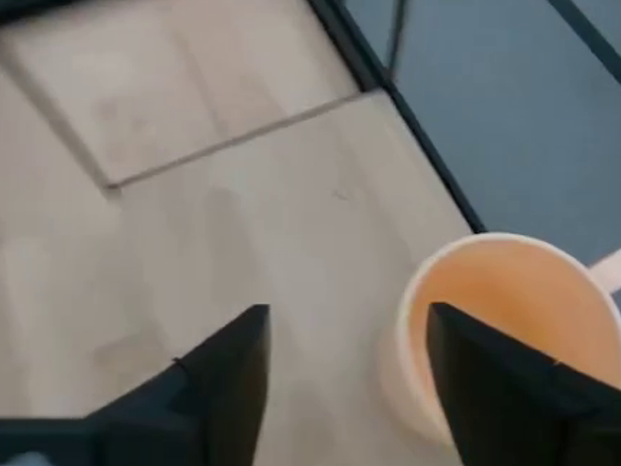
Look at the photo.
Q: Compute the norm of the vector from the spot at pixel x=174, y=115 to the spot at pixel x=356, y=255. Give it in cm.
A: 19.8 centimetres.
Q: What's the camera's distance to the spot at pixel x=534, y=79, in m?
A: 1.446 metres.
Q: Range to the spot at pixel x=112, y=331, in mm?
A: 305 millimetres.
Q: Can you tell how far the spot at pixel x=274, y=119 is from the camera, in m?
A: 0.370 metres.
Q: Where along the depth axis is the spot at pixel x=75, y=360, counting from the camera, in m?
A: 0.298 metres.
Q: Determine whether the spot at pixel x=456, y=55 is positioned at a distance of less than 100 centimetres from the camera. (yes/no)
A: No.
